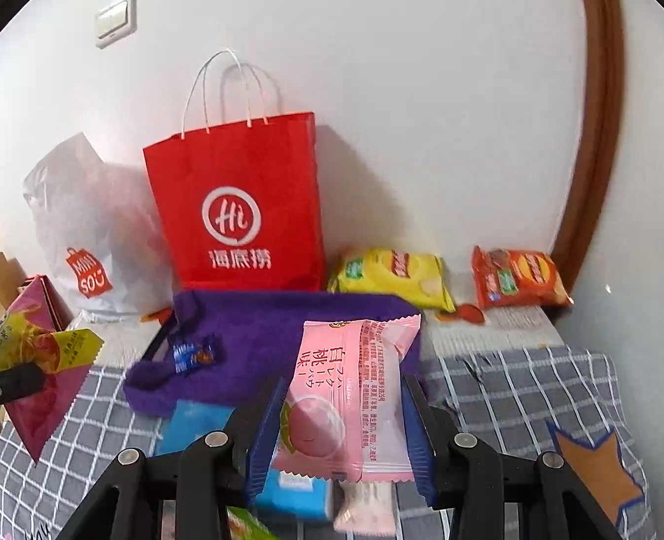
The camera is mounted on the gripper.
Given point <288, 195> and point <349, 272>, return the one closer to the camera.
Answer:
Point <288, 195>.
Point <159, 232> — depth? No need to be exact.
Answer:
0.45 metres.
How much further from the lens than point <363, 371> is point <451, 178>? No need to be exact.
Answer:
0.34 metres.
